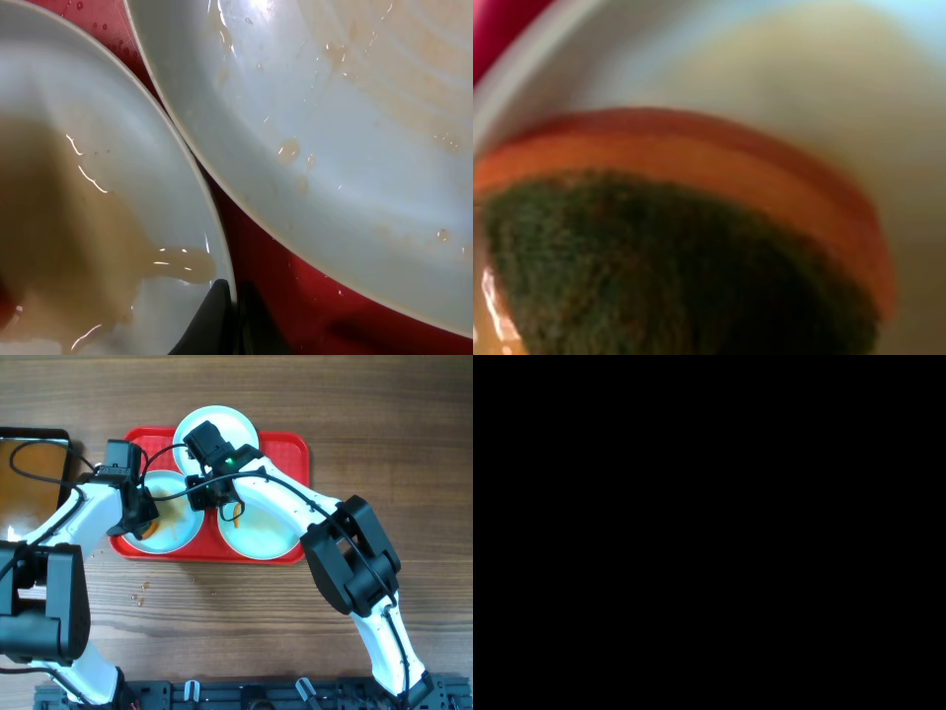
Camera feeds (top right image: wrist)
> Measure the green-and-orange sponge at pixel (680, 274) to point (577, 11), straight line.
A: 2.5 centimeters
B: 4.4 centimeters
B
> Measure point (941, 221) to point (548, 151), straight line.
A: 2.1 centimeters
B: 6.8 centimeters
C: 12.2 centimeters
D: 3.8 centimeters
B
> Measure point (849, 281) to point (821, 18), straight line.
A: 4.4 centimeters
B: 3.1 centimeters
A
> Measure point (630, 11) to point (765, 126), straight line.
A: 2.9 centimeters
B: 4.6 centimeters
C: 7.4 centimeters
A
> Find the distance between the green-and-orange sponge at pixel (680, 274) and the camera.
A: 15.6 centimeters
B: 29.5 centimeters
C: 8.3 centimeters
C
